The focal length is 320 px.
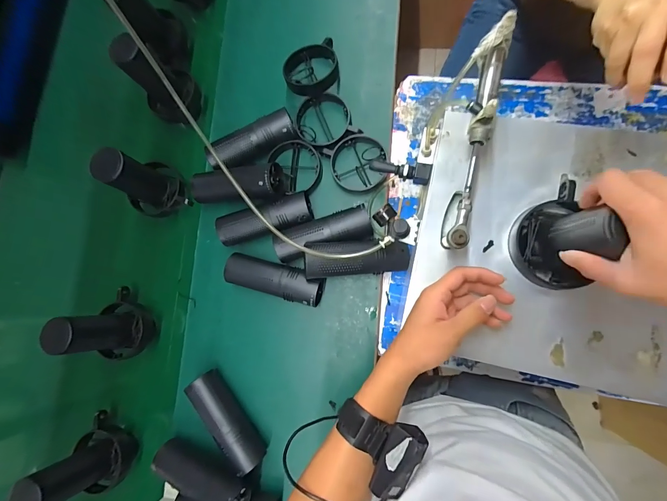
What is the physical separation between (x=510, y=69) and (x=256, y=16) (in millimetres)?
591

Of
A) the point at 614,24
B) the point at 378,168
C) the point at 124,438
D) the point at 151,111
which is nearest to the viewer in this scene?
the point at 614,24

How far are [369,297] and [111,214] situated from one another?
0.56 meters

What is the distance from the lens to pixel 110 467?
53.5 centimetres

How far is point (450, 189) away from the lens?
1.324ft

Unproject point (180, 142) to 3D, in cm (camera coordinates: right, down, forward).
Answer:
(-30.4, -21.4, 63.4)

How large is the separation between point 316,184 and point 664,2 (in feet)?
1.46

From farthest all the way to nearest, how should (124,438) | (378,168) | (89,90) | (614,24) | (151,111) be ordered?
1. (89,90)
2. (151,111)
3. (124,438)
4. (378,168)
5. (614,24)

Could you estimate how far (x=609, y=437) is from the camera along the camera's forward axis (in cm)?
106.4

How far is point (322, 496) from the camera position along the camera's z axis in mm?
314

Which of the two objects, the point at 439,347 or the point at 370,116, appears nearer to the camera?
the point at 439,347

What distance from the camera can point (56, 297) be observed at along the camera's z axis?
875 mm

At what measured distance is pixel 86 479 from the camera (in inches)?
19.24

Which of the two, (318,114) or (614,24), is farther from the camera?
(318,114)

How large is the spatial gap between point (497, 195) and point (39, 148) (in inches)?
40.02

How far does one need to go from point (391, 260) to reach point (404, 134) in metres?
0.24

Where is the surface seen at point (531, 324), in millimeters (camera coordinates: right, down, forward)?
(230, 86, 370)

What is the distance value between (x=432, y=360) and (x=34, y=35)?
3.927 feet

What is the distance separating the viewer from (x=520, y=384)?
1.684 ft

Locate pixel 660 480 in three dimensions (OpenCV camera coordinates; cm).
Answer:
(103.2, 72.3, 100.6)

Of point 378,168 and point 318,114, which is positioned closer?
point 378,168

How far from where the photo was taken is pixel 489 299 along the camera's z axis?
32.7 cm

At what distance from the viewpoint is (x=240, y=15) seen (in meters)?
0.63
